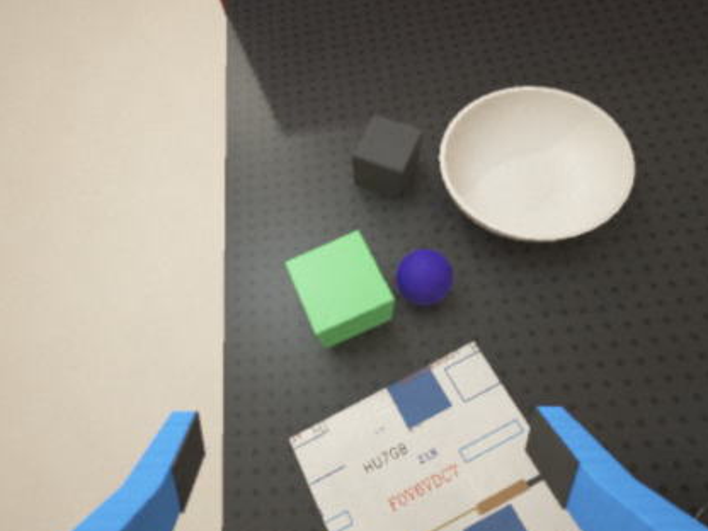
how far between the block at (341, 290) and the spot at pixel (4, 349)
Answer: Around 1.242 m.
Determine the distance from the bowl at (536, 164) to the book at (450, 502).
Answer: Around 0.260 m.
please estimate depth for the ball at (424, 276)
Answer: Around 0.258 m.
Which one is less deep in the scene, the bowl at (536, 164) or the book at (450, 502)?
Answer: The book.
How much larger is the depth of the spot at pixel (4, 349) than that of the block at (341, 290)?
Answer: Around 0.736 m.
